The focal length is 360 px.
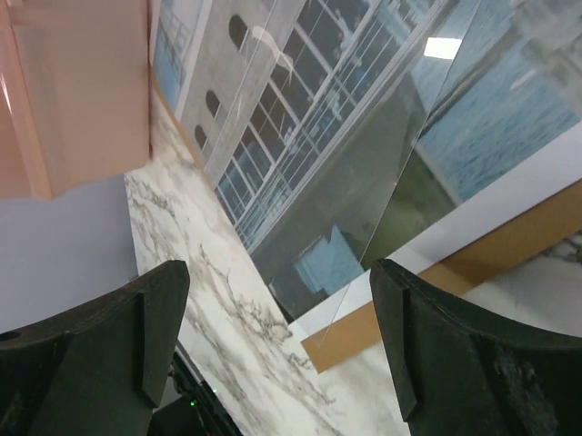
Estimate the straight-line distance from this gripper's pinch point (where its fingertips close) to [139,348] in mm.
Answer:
64

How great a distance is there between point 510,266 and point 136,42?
34.4 centimetres

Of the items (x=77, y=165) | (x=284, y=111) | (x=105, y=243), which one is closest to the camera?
(x=284, y=111)

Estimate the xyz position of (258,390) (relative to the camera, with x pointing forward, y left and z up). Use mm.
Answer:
(350, 34, -168)

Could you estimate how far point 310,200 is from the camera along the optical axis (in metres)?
0.209

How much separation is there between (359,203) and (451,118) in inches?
2.41

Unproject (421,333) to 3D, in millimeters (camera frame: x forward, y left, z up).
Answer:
(93, -33, -30)

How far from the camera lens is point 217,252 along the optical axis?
341mm

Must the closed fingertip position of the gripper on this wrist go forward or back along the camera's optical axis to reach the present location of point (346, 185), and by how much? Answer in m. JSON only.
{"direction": "forward", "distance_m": 0.036}

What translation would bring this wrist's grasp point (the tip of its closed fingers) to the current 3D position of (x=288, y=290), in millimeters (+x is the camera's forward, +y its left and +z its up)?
(102, -3, -30)

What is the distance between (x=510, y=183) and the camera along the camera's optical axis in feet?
0.407

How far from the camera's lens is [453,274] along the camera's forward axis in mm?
151

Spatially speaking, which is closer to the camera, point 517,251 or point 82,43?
point 517,251

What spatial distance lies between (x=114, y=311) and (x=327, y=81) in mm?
141

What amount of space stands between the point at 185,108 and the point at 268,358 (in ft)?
0.749

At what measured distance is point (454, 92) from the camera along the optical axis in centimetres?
13.1

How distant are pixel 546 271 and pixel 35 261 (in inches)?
26.23

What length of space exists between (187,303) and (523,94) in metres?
0.423

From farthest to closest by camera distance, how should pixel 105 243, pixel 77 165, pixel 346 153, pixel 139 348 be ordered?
pixel 105 243
pixel 77 165
pixel 346 153
pixel 139 348

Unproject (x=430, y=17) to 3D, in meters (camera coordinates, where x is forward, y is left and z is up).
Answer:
(0.131, -0.051, 0.075)

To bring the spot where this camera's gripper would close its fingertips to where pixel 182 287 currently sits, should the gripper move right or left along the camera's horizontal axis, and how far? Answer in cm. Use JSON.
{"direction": "left", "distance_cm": 3.7}

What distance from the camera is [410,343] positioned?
101mm

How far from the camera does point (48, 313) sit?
61.6 centimetres

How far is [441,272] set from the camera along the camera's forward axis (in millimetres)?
155

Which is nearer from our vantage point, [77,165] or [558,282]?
[558,282]

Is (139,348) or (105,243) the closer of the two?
(139,348)

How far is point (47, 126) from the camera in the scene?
305 mm
